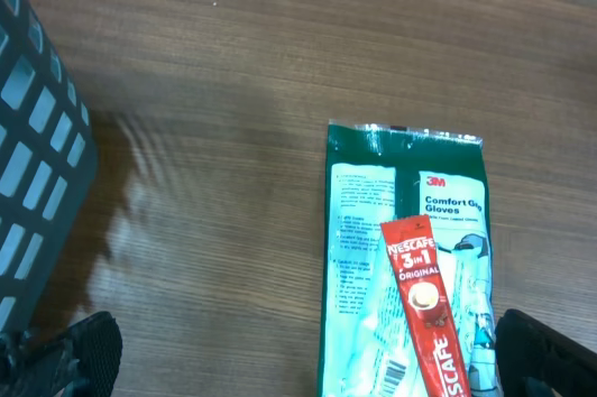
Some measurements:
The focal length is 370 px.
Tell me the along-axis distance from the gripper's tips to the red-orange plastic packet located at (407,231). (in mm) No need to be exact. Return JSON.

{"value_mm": 135}

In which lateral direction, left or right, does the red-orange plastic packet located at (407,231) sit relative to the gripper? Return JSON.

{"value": "right"}

